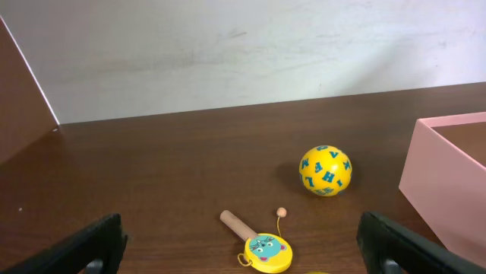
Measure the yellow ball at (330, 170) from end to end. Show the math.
Real size ≈ 6.7 cm
Edge pixels: (299, 170), (351, 170)
Size in pixels = 351 − 299 = 52 px
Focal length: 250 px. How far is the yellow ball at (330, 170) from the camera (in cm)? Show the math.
Distance from the camera = focal length × real size ÷ size in pixels = 250 × 6.7 ÷ 52 = 32.2 cm
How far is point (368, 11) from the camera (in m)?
0.54
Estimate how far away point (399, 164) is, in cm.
37.4
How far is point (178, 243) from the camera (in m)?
0.30
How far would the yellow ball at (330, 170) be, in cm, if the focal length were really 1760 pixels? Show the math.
Distance from the camera = focal length × real size ÷ size in pixels = 1760 × 6.7 ÷ 52 = 226.8 cm
